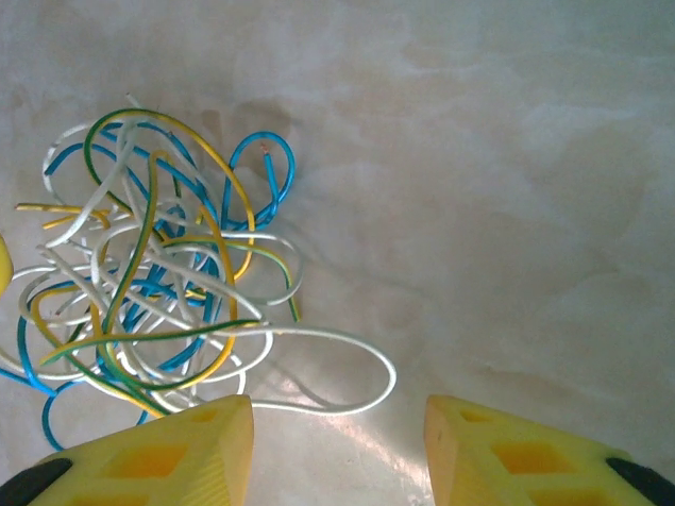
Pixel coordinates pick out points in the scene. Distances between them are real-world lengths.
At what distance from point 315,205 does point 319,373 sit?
5.1 centimetres

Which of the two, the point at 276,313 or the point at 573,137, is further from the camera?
the point at 276,313

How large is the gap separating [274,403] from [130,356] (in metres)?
0.047

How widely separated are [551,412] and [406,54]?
10.0 cm

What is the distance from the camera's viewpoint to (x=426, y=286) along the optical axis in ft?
0.366

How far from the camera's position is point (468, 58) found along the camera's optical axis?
0.110m

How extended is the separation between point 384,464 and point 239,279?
0.072 m

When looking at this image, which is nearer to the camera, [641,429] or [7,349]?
[641,429]

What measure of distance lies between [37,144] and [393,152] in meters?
0.179

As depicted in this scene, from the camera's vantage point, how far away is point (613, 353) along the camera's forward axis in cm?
9.2

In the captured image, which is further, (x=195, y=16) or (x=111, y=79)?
(x=111, y=79)

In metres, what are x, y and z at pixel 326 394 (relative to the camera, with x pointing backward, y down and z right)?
(-0.123, 0.042, -0.003)

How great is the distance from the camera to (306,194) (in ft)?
0.426

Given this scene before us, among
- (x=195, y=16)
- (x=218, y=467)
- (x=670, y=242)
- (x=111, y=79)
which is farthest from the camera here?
(x=111, y=79)

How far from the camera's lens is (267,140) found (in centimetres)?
13.8

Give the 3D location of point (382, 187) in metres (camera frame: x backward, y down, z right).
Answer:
(-0.119, -0.018, 0.013)

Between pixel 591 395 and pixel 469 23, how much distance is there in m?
0.097

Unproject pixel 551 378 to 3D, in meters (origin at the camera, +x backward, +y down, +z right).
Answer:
(-0.097, 0.030, 0.050)

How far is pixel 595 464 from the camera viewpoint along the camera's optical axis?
0.062 m

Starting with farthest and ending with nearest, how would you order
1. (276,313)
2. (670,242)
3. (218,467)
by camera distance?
(276,313)
(670,242)
(218,467)

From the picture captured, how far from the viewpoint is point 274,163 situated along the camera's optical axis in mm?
136

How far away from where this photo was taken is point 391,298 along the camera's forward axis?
0.116 metres

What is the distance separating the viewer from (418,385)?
11.1 centimetres
